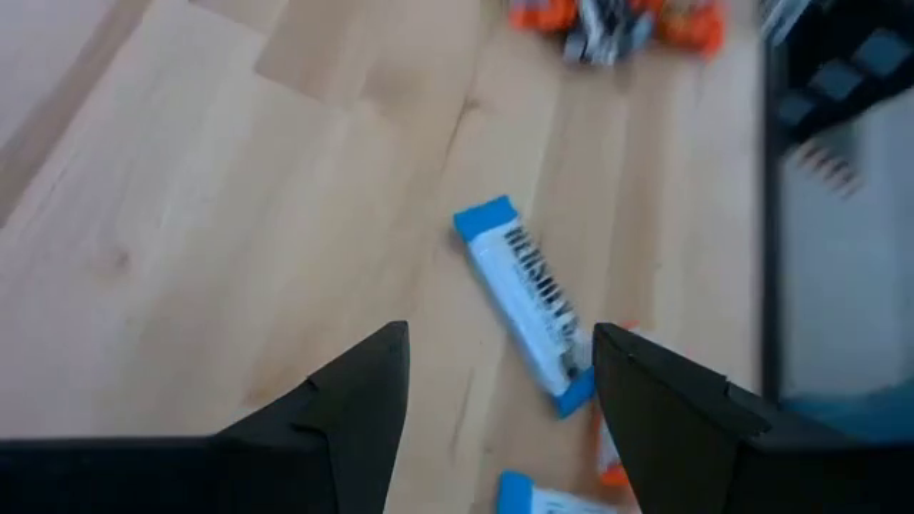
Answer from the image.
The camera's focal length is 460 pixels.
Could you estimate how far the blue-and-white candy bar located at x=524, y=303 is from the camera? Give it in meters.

0.188 meters.

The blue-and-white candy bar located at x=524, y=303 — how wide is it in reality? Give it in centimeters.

2.9 centimeters.

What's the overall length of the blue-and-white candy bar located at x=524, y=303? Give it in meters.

0.093 meters.

